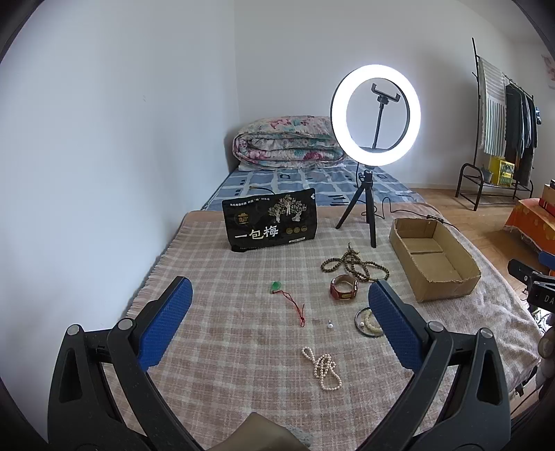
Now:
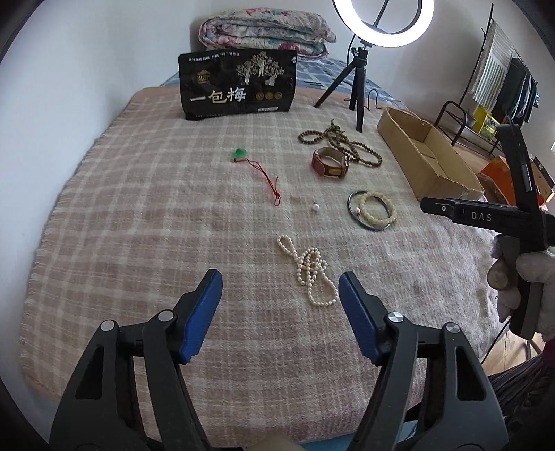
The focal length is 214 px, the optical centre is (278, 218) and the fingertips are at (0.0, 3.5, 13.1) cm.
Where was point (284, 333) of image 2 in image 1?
[303, 406]
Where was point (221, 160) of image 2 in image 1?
[262, 291]
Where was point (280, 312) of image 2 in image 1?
[301, 394]
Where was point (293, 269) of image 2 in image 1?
[311, 368]
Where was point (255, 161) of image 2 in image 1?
[287, 293]
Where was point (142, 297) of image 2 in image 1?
[209, 382]
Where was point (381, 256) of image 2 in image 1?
[378, 355]
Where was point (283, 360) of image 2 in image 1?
[301, 422]
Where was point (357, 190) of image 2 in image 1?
[364, 307]
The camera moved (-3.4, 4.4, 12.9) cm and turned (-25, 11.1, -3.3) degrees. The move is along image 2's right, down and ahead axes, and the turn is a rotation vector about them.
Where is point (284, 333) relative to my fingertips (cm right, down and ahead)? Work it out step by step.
Match in image 1: (303, 406)
Lens distortion: too large to triangulate
Depth by eye ~ 17.8 cm
Right of the camera ~ 0.6 cm
Down from the camera ~ 10.6 cm
Offset = (right, down, depth) - fingertips = (0.6, 10.6, 17.8) - (0.0, 3.5, 13.1) = (0.6, 7.1, 4.7) cm
Between the fingers? no
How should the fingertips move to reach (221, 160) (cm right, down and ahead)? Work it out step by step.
Match in image 1: (262, 291)
Lens distortion: too large to triangulate
Depth by eye ~ 30.7 cm
Right of the camera ~ -8.6 cm
Down from the camera ~ -8.8 cm
Offset = (right, down, depth) - fingertips = (-8.6, -8.8, 30.7) - (0.0, 3.5, 13.1) = (-8.6, -12.3, 17.6) cm
Between the fingers? no
